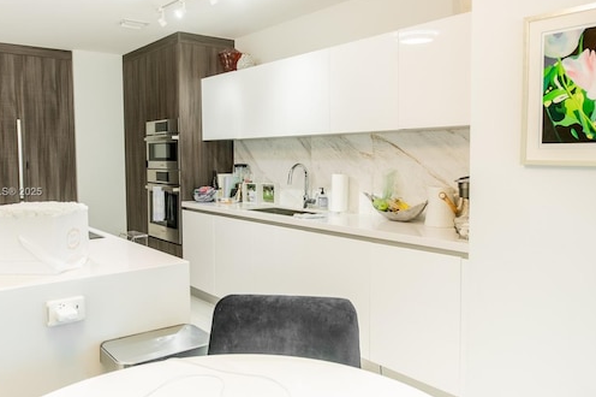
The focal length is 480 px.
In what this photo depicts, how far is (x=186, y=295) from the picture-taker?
212 cm

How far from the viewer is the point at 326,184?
3.90 meters

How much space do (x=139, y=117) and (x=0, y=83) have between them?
1391mm

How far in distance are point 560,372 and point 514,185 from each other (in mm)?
790

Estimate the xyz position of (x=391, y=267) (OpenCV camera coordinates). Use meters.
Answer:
(0.51, 0.38, 2.71)

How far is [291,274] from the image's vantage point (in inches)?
133

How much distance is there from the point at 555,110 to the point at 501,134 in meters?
0.26

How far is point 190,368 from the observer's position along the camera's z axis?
1.31 m

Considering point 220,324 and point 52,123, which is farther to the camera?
point 52,123

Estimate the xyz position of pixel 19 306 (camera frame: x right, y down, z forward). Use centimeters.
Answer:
(-98, 38, 166)

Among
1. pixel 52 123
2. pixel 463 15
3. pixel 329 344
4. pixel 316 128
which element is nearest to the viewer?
pixel 329 344

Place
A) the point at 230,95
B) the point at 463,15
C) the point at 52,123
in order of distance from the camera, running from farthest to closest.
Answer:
the point at 52,123, the point at 230,95, the point at 463,15

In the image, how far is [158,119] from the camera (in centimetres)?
483

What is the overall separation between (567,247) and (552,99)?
1.97ft

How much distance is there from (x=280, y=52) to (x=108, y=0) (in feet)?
4.83

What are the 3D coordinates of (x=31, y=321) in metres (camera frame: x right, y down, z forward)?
(-0.95, 0.44, 1.69)

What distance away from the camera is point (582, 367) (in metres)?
2.00

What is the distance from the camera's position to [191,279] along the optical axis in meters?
4.46

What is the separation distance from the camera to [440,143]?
3077mm

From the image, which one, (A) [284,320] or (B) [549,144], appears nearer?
(A) [284,320]

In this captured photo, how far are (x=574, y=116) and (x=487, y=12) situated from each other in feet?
2.06

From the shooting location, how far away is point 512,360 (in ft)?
7.27

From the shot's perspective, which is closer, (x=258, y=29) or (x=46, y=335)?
(x=46, y=335)
